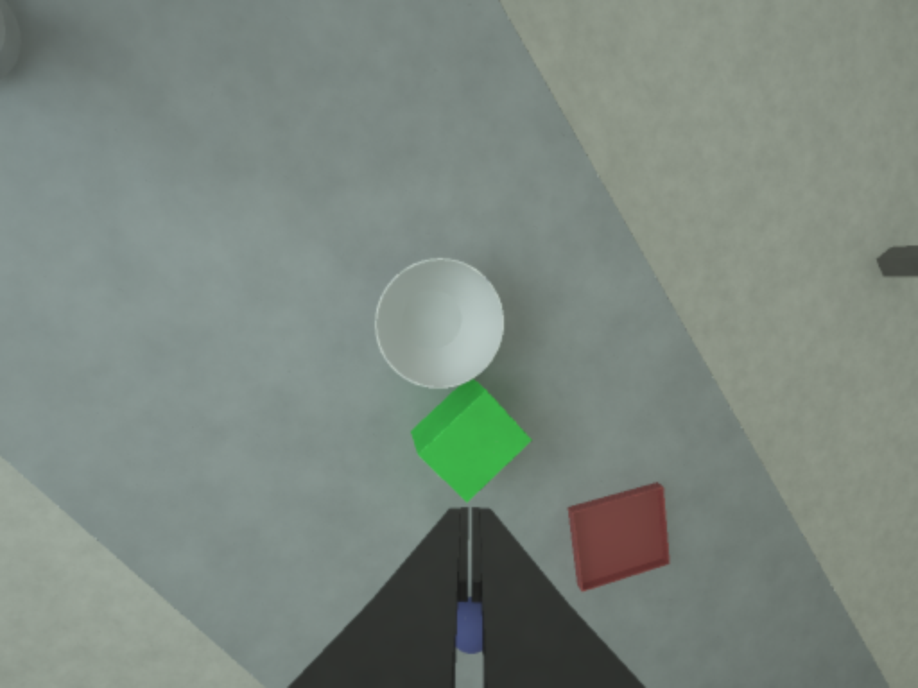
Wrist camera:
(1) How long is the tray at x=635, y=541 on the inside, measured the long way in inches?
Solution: 5.0
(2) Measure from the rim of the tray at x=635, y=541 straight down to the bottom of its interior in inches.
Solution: 0.4
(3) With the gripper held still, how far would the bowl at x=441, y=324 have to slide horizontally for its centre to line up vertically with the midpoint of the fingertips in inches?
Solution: 2.0
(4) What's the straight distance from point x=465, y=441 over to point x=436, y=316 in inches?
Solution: 5.5
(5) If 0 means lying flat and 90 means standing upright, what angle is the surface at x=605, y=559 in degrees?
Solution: 0
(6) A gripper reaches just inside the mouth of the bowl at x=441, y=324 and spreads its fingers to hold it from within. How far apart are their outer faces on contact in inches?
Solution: 4.9
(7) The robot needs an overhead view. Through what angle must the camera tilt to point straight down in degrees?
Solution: 15
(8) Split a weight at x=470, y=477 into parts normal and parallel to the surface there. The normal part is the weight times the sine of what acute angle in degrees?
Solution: 90
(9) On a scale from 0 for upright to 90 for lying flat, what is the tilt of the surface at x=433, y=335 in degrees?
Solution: 90
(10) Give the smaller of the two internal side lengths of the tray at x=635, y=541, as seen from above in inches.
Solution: 4.3
